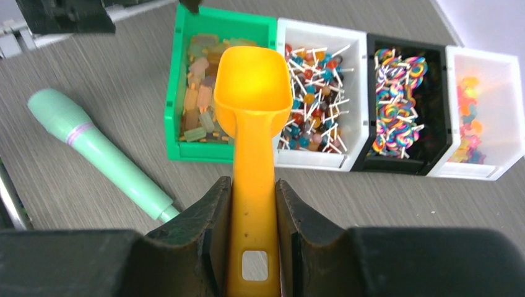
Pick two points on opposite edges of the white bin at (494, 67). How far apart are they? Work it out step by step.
True size ≈ 18.5 cm
Edges: (474, 179), (492, 53)
Size in pixels = sqrt((492 - 474)^2 + (179 - 53)^2) = 127 px
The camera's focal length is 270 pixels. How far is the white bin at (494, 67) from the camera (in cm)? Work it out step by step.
Distance = focal length * true size / size in pixels = 270 * 18.5 / 127 = 39.3 cm
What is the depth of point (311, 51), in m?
0.374
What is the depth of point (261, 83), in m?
0.183
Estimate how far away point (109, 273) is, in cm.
3.1
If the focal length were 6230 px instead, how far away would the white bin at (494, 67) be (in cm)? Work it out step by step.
Distance = focal length * true size / size in pixels = 6230 * 18.5 / 127 = 907.5 cm
